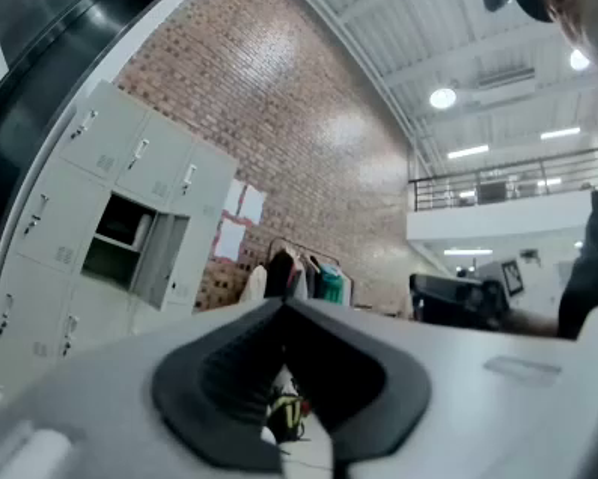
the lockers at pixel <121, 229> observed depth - 3.1 feet
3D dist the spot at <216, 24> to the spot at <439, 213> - 16.7 feet
